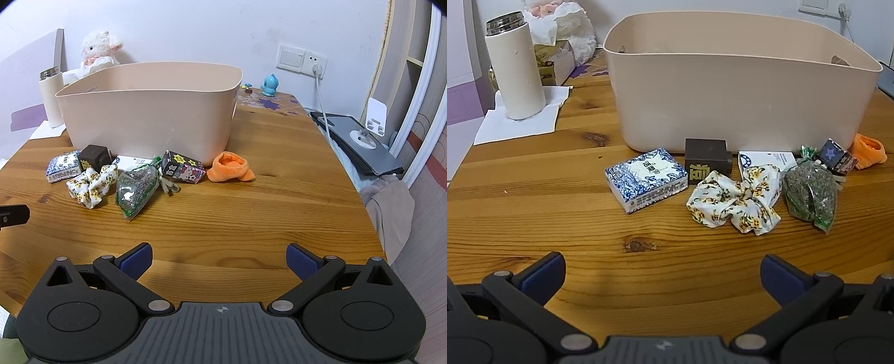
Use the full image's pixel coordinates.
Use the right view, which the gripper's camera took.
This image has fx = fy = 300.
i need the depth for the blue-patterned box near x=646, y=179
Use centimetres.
Approximately 27 centimetres.

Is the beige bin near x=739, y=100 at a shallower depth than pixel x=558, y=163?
yep

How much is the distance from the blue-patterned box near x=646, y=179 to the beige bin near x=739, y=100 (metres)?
My estimate is 0.11 metres.

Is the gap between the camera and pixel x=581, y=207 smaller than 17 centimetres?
nope

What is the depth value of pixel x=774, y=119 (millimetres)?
Depth: 280 millimetres.

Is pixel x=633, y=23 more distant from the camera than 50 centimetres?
nope

